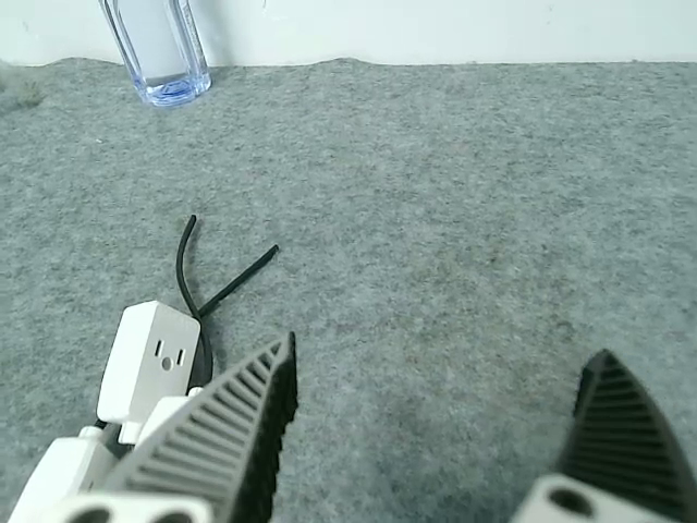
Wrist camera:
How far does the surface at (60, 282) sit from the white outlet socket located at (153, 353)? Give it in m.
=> 0.112 meters.
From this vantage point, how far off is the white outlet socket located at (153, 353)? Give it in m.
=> 0.206 meters.
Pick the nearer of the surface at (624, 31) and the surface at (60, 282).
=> The surface at (60, 282).
